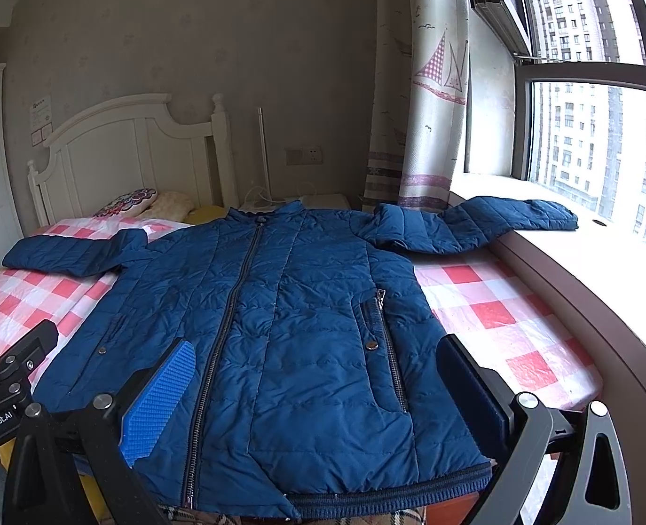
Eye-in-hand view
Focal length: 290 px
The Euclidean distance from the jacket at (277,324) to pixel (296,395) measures 10.8 cm.
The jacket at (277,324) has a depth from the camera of 33.6 cm.
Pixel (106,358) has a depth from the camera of 27.8 cm.
